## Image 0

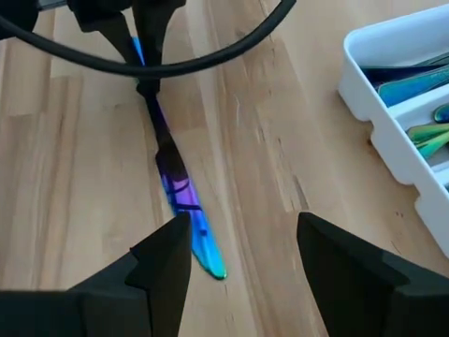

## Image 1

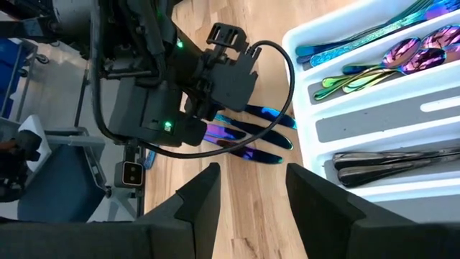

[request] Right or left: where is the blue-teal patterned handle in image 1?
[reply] Right
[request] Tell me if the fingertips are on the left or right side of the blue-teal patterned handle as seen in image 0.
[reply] Left
